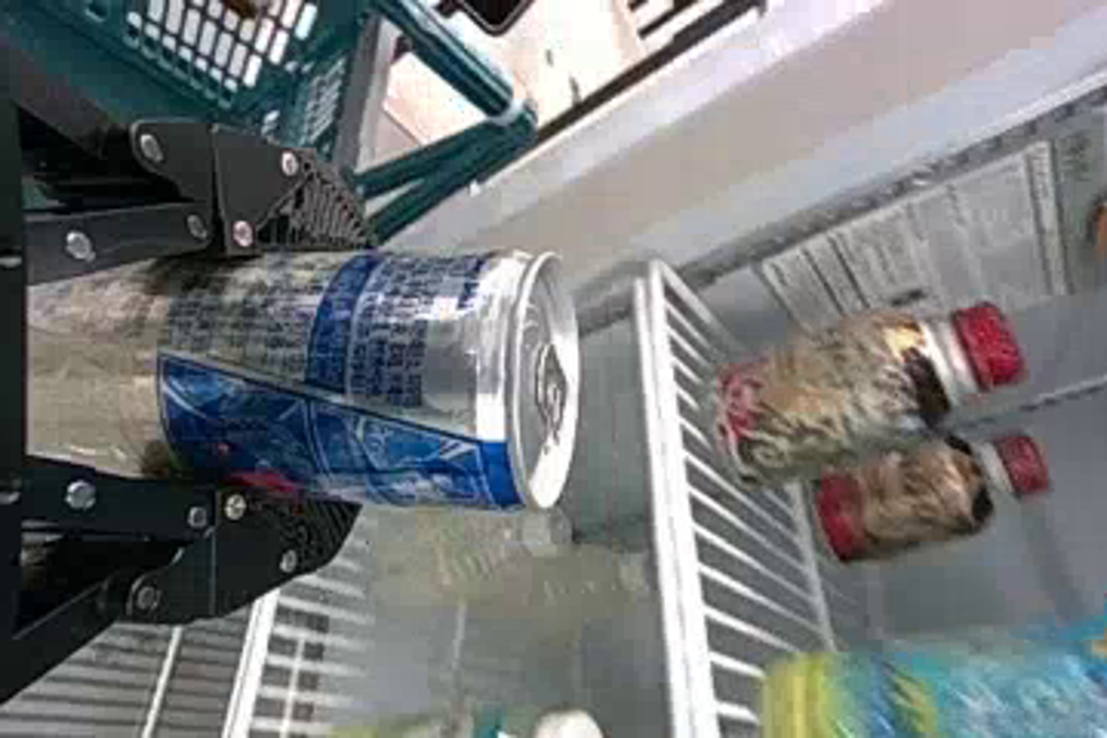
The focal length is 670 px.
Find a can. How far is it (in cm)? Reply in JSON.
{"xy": [361, 376], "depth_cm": 12.2}
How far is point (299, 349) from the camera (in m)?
0.12
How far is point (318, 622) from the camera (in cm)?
42.7
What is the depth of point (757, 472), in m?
0.31
